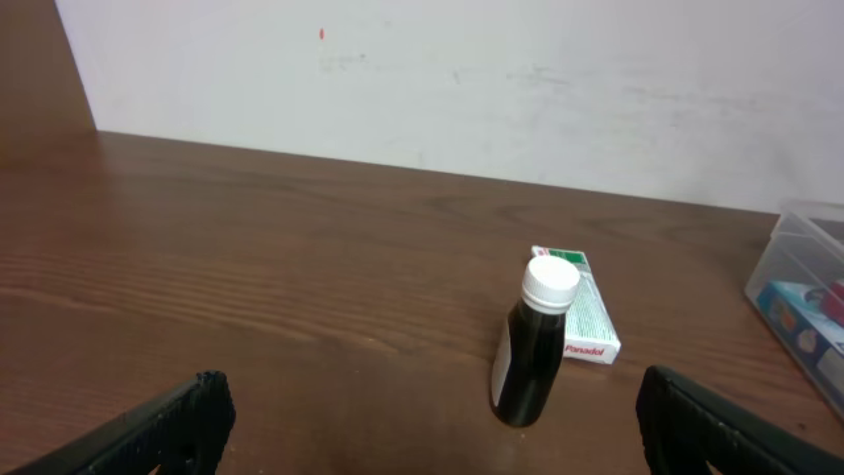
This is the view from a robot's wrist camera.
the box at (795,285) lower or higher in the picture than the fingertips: higher
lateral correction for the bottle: right
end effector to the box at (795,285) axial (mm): 242
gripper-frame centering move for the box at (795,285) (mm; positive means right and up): [321, -126]
